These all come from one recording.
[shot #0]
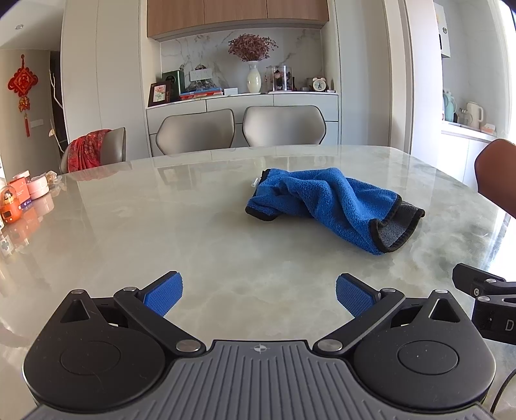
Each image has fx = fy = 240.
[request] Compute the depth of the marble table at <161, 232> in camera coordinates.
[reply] 30.2 cm
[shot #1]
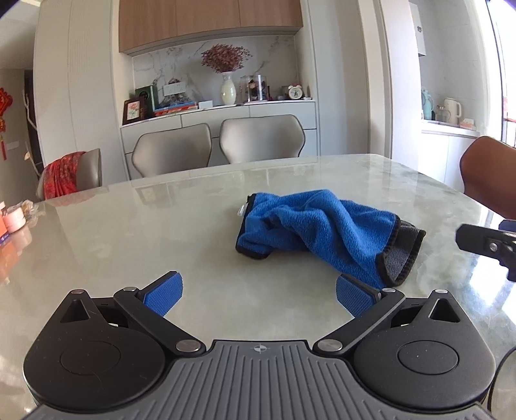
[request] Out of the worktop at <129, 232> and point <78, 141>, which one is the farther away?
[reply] Point <78, 141>
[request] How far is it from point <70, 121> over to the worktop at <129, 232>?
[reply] 151.0 cm
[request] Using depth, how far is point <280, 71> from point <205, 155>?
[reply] 94.3 cm
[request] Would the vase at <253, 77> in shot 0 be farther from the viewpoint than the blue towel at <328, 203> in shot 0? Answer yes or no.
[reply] Yes
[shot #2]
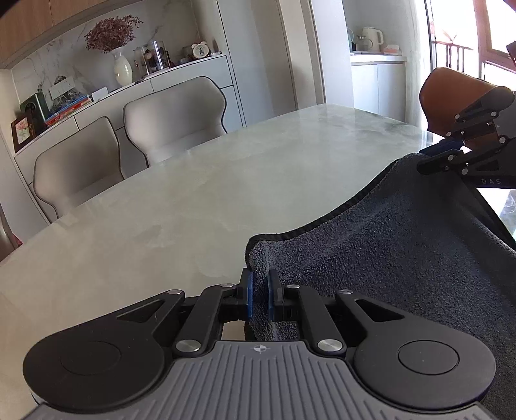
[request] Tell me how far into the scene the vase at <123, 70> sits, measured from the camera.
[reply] 94.9 cm
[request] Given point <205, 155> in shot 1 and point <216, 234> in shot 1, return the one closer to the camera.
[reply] Point <216, 234> in shot 1
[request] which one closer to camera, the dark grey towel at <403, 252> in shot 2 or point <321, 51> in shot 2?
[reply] The dark grey towel at <403, 252> in shot 2
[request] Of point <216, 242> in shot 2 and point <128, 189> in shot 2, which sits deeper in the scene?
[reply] Point <128, 189> in shot 2
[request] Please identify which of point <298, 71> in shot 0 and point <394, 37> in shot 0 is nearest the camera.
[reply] Point <394, 37> in shot 0
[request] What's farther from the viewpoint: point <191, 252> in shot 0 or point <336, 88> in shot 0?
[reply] Point <336, 88> in shot 0
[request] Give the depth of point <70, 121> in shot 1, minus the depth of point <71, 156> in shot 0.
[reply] 17.9 cm
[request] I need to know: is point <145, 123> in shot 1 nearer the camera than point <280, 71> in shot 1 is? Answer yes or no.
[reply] Yes
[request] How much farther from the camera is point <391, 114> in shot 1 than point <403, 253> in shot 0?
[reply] 94.6 cm
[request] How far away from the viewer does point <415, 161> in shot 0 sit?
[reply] 59.3 cm
